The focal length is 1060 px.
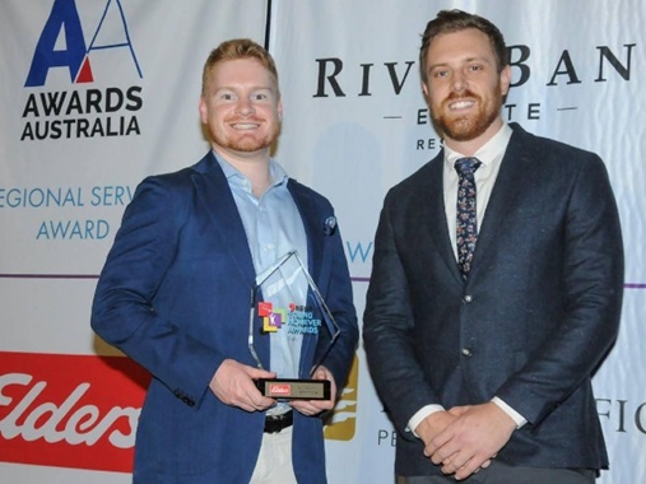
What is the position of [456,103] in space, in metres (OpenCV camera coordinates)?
(0.32, -0.33, 2.52)

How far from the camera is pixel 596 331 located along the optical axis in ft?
7.43

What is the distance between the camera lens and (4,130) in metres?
4.10

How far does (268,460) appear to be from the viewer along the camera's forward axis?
241 cm

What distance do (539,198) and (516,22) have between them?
1.08 m

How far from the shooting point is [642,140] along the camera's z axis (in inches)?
121

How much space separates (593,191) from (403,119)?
1.12 meters

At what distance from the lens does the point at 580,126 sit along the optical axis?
10.3ft

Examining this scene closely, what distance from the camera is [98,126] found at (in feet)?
12.9

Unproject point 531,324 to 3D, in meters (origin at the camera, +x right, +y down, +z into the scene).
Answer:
(0.46, 0.18, 2.33)

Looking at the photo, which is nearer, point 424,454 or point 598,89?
point 424,454

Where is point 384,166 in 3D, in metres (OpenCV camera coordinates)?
(0.20, -0.24, 3.41)

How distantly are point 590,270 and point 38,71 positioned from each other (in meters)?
2.53

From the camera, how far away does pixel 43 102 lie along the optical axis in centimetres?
404

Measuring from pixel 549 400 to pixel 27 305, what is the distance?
237cm

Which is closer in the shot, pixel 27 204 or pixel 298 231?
pixel 298 231

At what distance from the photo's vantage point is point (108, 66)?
390cm

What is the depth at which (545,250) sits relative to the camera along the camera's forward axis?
2.35 m

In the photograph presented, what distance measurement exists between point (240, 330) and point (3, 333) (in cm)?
189

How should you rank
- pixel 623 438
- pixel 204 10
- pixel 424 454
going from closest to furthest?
pixel 424 454, pixel 623 438, pixel 204 10

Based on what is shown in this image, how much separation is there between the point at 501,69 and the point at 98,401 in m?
2.00

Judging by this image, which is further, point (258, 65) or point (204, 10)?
point (204, 10)

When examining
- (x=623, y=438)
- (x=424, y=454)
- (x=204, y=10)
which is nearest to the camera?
(x=424, y=454)
